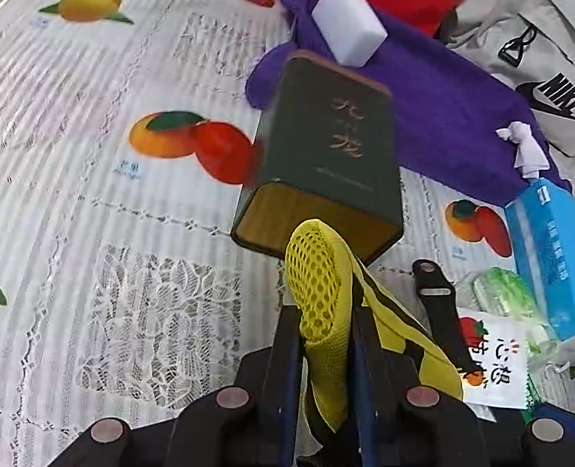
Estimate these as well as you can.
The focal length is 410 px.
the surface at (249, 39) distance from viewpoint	34 cm
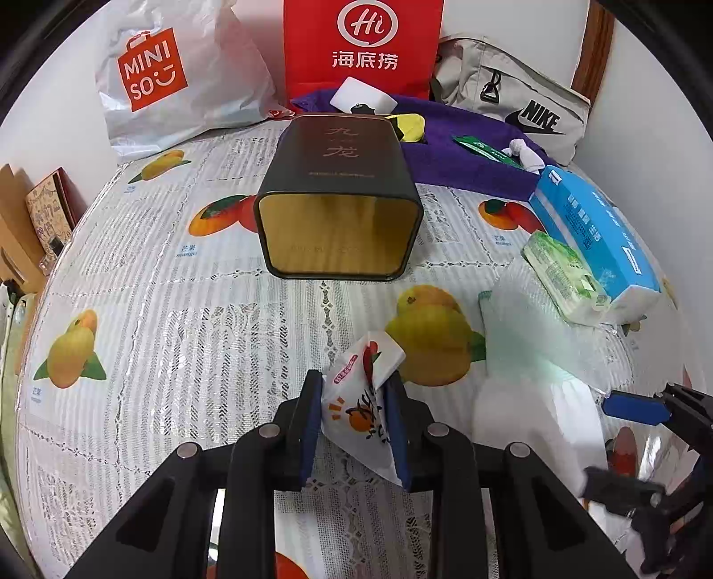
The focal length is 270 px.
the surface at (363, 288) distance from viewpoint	16 cm
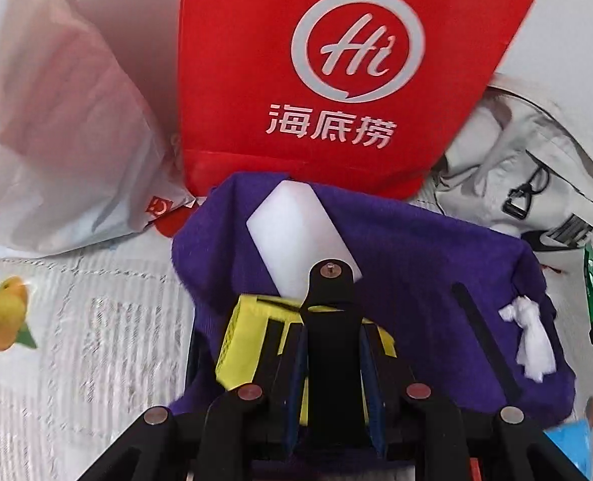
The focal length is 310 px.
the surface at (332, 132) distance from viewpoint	22 cm
